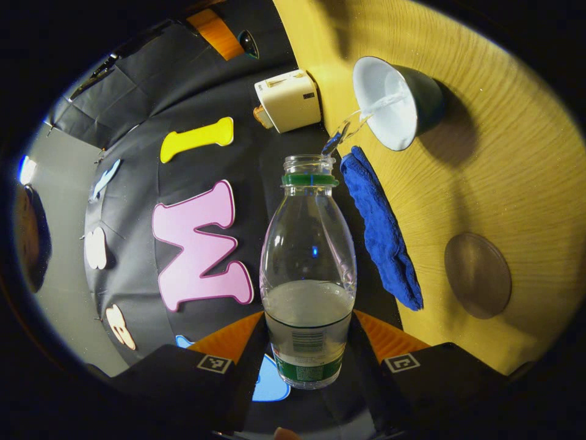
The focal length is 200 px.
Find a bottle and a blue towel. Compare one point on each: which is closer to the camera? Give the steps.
Bottle: at (309, 263), depth ≈ 9.7 cm
Blue towel: at (385, 245), depth ≈ 29.4 cm
Comparison: 9.7 < 29.4
Answer: bottle
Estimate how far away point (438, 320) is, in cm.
17.7
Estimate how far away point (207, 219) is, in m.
0.48
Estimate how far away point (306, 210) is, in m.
0.10
